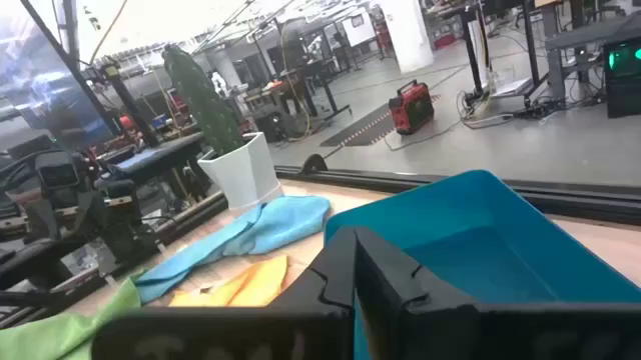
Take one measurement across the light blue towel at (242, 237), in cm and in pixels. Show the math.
Actual span ≈ 34.0 cm
Edges: (135, 282), (329, 201)
Span in pixels = √((329 - 135)² + (282 - 201)²) = 210 px
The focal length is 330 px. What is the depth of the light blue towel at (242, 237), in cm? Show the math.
Distance = focal length · actual span / span in pixels = 330 · 34.0 / 210 = 53.4 cm
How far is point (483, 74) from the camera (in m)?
3.241
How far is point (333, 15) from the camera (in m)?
4.611
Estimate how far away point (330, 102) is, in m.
4.943
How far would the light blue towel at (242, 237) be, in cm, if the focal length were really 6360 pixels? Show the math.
Distance = focal length · actual span / span in pixels = 6360 · 34.0 / 210 = 1029.7 cm
